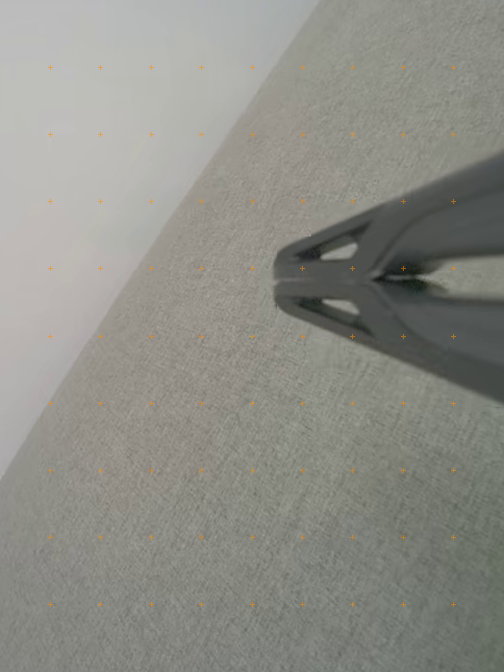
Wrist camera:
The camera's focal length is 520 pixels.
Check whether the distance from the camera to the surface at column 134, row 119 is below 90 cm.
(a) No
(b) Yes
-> (b)
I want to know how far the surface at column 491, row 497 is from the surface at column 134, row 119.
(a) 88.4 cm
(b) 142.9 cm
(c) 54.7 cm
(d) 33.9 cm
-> (c)
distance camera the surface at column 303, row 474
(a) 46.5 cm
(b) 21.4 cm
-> (b)
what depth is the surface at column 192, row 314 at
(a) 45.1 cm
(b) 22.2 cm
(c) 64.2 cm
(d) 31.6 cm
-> (d)
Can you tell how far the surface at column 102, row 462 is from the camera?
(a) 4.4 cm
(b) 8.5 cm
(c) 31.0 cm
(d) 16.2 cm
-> (c)
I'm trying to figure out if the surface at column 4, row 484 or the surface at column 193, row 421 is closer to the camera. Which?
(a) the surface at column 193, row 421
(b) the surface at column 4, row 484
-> (a)
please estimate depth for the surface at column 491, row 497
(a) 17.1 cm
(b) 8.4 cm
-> (a)
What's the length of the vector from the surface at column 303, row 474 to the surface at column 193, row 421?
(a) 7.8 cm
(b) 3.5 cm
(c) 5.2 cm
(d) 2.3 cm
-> (a)
